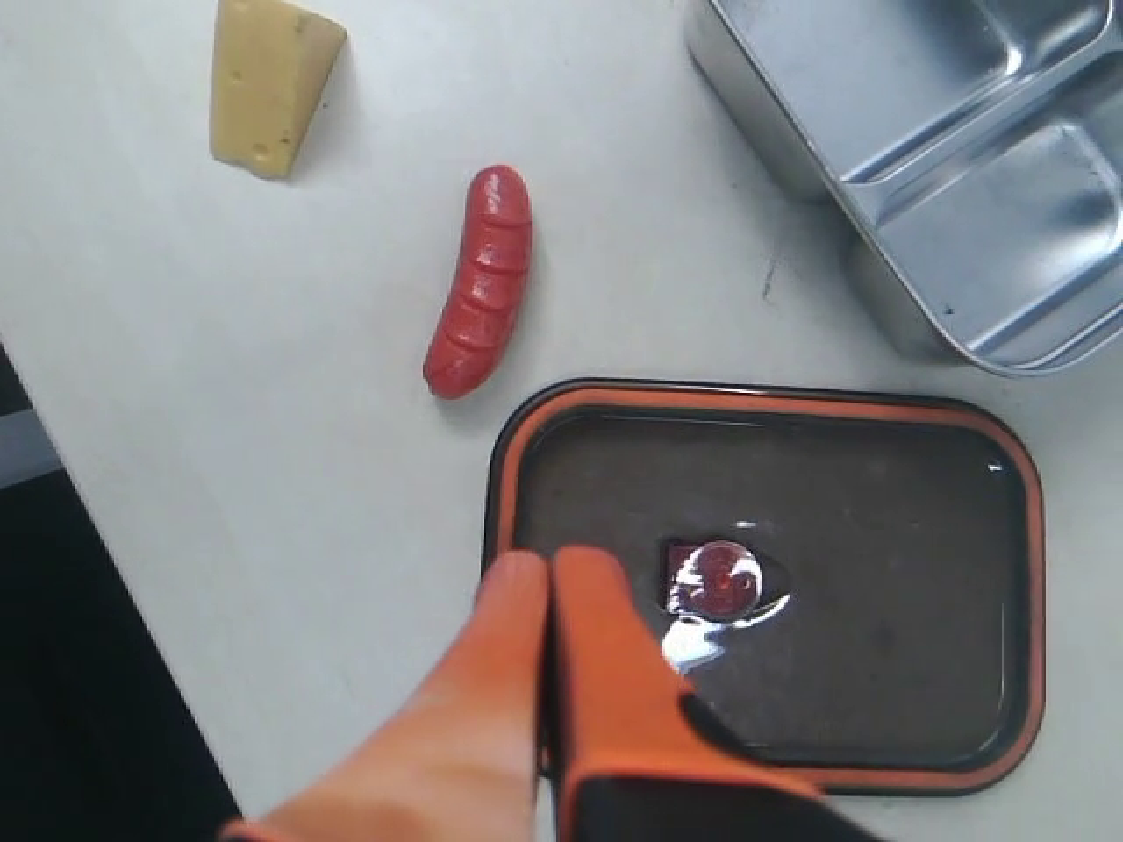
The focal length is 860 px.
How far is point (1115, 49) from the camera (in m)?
0.33
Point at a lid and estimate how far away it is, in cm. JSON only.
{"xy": [879, 511], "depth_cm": 35.6}
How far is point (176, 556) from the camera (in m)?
0.34
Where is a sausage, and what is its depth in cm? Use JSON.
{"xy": [479, 283], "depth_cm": 33.1}
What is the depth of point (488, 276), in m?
0.33
